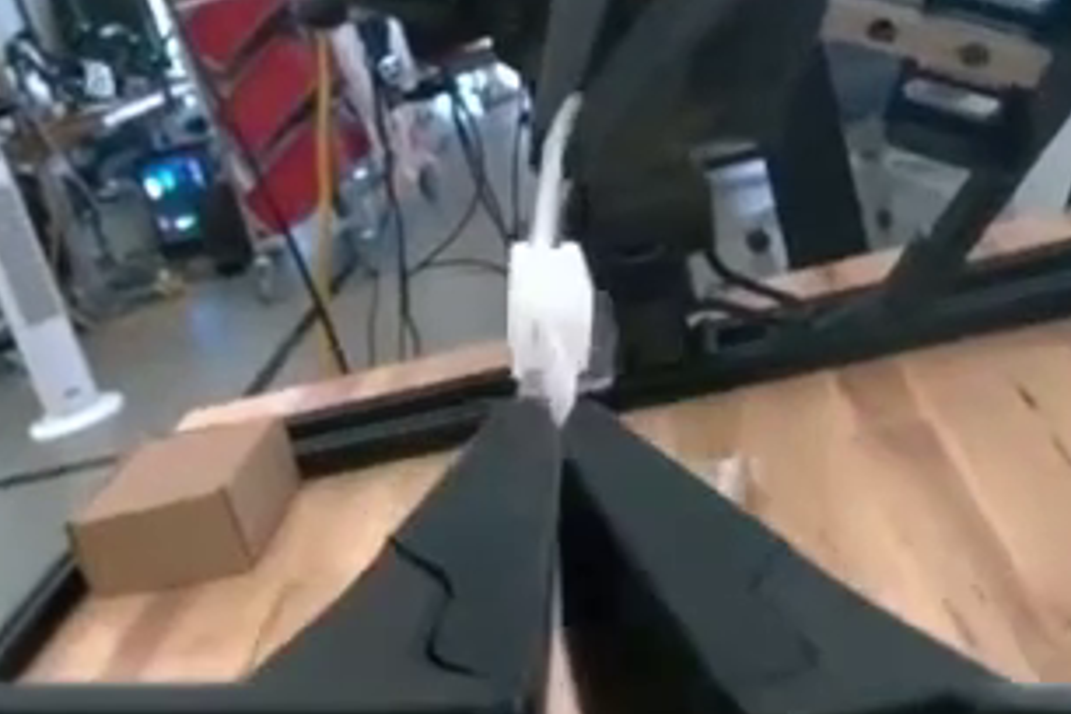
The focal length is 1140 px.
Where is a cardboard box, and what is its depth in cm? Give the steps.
Pixel: (176, 526)
Opposite edges: (72, 531), (295, 486)
Size in the image = sqrt((295 - 72)^2 + (531 - 486)^2) = 227 px
Physical size ≈ 13.4 cm
Depth = focal length * physical size / size in the image = 1140 * 13.4 / 227 = 67.3 cm
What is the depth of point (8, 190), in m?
3.306
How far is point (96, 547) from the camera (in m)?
0.657
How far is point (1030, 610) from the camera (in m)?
0.429
